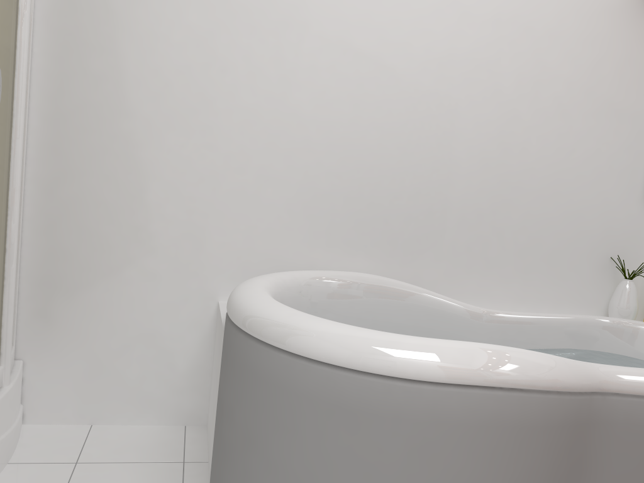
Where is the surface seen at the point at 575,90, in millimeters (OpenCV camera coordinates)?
(1040, -619, 2292)

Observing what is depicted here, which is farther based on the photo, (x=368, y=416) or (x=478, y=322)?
(x=478, y=322)

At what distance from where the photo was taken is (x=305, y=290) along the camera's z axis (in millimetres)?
1907

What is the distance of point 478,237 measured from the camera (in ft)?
7.48

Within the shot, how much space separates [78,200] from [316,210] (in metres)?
0.84

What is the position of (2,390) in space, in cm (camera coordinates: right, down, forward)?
(-97, 45, 169)

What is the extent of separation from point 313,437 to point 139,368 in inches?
41.1

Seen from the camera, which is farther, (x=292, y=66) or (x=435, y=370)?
(x=292, y=66)

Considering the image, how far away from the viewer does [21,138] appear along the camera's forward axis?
5.41 ft

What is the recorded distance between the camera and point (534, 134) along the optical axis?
228 cm

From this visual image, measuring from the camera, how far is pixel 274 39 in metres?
2.01

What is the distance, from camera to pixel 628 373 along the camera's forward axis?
57.8 inches

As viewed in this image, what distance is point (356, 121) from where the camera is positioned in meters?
2.11

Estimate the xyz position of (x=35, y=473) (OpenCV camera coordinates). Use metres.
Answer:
(-0.87, 0.70, 1.69)

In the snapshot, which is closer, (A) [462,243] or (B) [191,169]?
(B) [191,169]

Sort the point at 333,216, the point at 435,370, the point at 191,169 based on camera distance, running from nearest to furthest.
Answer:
1. the point at 435,370
2. the point at 191,169
3. the point at 333,216

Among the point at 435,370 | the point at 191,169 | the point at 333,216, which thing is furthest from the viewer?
the point at 333,216

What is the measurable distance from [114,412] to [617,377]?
166cm

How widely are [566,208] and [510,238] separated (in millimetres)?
280

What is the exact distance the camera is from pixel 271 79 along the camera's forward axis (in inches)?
79.5

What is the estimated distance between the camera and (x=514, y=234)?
7.60 ft

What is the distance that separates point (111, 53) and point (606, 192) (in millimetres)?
2040

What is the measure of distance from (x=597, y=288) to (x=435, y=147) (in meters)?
0.98
